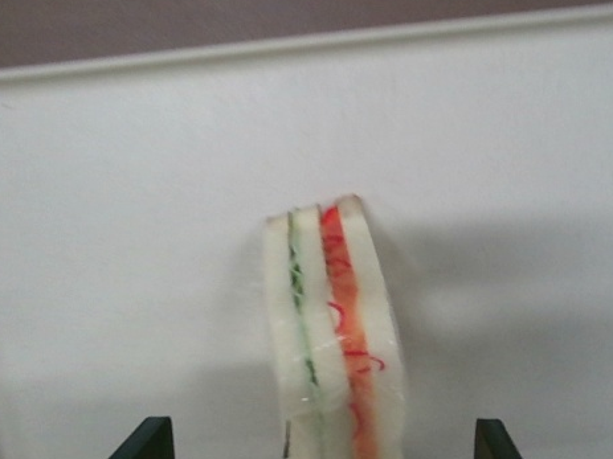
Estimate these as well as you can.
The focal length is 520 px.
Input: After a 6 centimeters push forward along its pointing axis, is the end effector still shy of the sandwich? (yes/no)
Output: no
